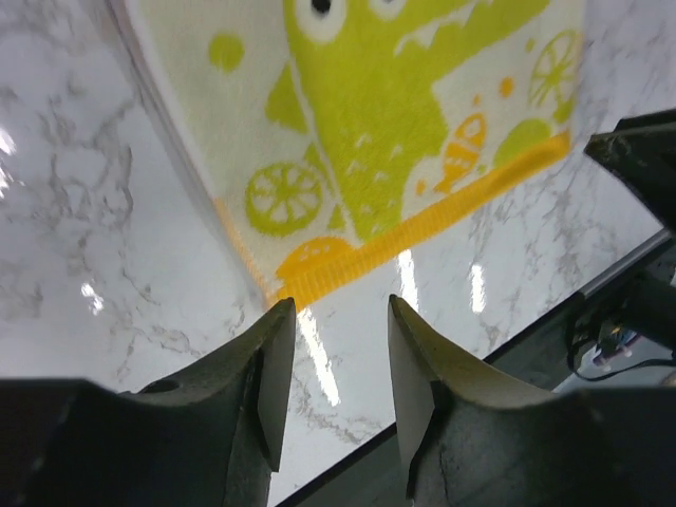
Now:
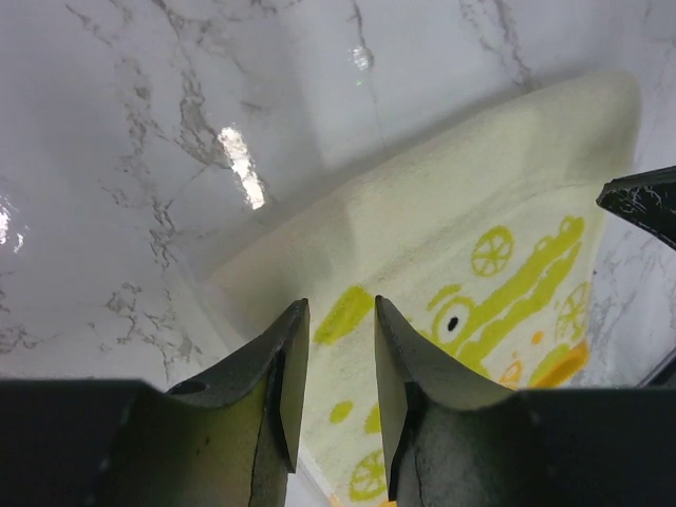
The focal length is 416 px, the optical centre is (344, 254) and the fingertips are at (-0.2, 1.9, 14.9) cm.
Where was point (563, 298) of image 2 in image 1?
[540, 40]
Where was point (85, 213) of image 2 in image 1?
out of view
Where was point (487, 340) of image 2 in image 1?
[440, 53]
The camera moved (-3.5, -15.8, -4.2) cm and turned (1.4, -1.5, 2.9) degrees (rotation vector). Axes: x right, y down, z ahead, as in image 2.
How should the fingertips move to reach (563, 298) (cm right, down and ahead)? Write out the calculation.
Match in image 1: (540, 40)
Lens distortion: small
Corrected for the turn = (540, 40) rotated by (-1.4, 1.5, -2.9) degrees = (540, 40)
Parallax in y = 40 - 298 = -258 px
Pixels from centre = 40 - 254 = -214 px
Depth = (focal length * move down - pixels from centre * move ahead) / parallax = (416 * (-15.8) - (-214) * (-4.2)) / (-258) = (-6572.8 - 898.8) / (-258) = -7471.6 / (-258) = 29.0 cm
Right of the camera ~ 15.5 cm
Down from the camera ~ 3.1 cm
Offset = (right, down, depth) - fingertips = (15.5, 3.1, 29.0) - (-0.2, 1.9, 14.9) = (15.7, 1.2, 14.1) cm
If I closed now, would that point be between the fingertips? no
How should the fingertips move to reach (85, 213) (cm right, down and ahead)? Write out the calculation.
Match in image 1: out of view, so can't triangulate
Estimated depth ~ 13.0 cm
Right of the camera = (x - centre x) * depth / focal length = (85 - 344) * 13.0 / 416 = -8.1 cm
Down from the camera = (y - centre y) * depth / focal length = (213 - 254) * 13.0 / 416 = -1.3 cm
Offset = (right, down, depth) - fingertips = (-8.1, -1.3, 13.0) - (-0.2, 1.9, 14.9) = (-7.9, -3.2, -1.9) cm
If I closed now, would that point be between the fingertips? no
